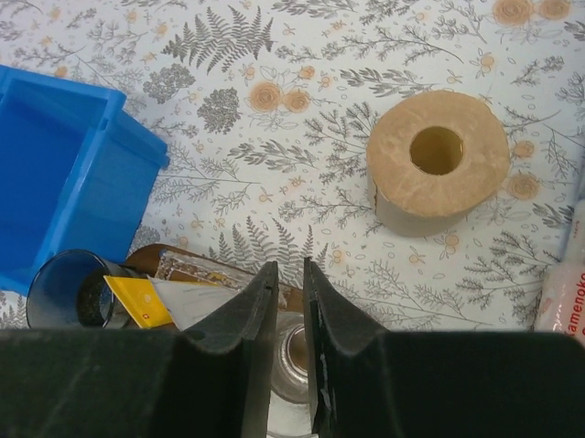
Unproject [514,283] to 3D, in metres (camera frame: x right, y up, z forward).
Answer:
(0.214, -0.062, 0.342)

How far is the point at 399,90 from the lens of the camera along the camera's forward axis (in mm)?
405

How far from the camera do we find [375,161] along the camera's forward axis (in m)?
0.29

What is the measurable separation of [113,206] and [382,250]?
0.962 ft

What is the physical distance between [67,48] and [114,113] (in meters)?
0.28

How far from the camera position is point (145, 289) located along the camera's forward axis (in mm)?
254

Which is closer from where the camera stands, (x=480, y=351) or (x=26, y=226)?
(x=480, y=351)

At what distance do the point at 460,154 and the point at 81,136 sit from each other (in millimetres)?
463

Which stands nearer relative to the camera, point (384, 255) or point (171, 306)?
point (171, 306)

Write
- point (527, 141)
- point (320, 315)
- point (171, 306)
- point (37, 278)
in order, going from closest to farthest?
1. point (320, 315)
2. point (171, 306)
3. point (37, 278)
4. point (527, 141)

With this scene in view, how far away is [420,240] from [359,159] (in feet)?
0.36

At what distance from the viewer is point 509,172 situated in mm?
362

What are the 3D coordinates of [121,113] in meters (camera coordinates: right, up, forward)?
(-0.171, 0.105, 0.359)

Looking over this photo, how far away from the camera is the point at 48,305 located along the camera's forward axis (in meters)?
0.31

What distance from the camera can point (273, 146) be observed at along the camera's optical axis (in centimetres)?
42.5

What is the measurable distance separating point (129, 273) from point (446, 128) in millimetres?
295

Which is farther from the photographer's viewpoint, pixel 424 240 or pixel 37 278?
pixel 424 240

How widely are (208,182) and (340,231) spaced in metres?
0.17

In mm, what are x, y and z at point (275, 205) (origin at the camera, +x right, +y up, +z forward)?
(-20, 16, 410)

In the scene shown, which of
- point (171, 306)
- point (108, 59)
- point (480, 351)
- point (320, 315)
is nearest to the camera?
point (480, 351)

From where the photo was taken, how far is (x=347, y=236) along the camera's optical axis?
0.39 metres

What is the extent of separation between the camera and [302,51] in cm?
44.1

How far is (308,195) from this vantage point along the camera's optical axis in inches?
15.90
